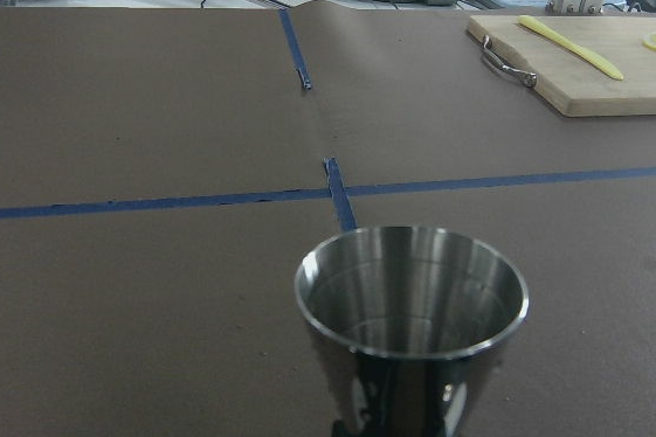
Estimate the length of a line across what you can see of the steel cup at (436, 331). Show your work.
Real size ≈ 5.6 cm
Edges: (316, 331), (515, 331)
Apparent size = 515 − 316 = 199 px
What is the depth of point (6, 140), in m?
0.374
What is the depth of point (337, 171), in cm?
36.8
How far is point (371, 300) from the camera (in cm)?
18.8
